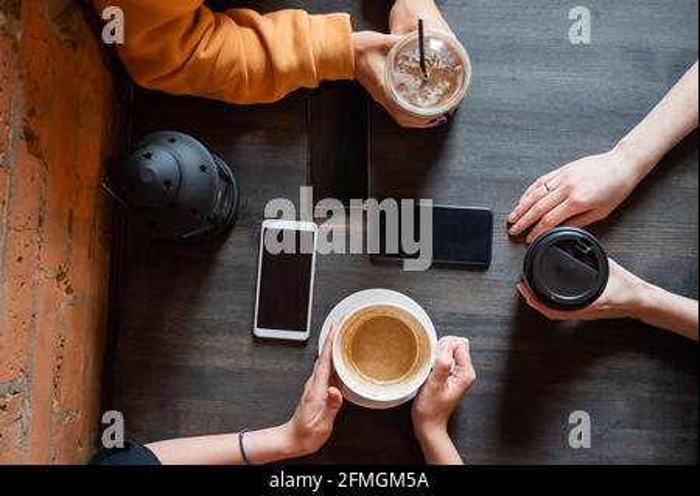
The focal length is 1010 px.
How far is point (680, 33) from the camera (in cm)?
124.1
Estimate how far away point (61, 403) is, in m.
1.185
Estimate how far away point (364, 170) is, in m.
1.267
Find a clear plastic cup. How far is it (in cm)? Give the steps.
Position in the image: (436, 76)
Endpoints: (417, 115), (441, 31)
Apparent size = √((441 − 417)² + (115 − 31)²) = 87 px
Actual size ≈ 10.2 cm
Distance from the camera = focal length × actual size / apparent size = 1010 × 10.2 / 87 = 118.4 cm
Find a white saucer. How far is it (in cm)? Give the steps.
Position in the image: (374, 300)
Endpoints: (363, 406), (380, 289)
Apparent size = √((380 − 363)² + (406 − 289)²) = 118 px
Actual size ≈ 14.3 cm
Distance from the camera = focal length × actual size / apparent size = 1010 × 14.3 / 118 = 122.4 cm
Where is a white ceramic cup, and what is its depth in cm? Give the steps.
Position in the image: (383, 387)
Endpoints: (333, 358), (431, 367)
Apparent size = √((431 − 333)² + (367 − 358)²) = 98 px
Actual size ≈ 11.5 cm
Distance from the camera = focal length × actual size / apparent size = 1010 × 11.5 / 98 = 118.5 cm
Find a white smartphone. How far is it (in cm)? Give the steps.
Position in the image: (285, 280)
Endpoints: (280, 338), (290, 221)
Apparent size = √((290 − 280)² + (338 − 221)²) = 117 px
Actual size ≈ 14.5 cm
Distance from the camera = focal length × actual size / apparent size = 1010 × 14.5 / 117 = 125.2 cm
